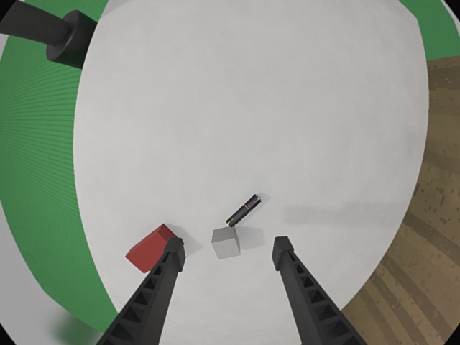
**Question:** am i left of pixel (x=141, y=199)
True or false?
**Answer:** false

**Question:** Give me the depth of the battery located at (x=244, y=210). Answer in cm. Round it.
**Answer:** around 17 cm

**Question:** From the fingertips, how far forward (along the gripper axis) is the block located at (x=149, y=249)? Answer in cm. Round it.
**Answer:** around 6 cm

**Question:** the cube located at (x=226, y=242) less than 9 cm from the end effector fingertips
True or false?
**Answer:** true

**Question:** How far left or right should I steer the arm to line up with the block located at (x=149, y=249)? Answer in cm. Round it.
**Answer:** left by 9 cm

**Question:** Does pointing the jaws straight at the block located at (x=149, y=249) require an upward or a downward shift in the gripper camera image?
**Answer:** down

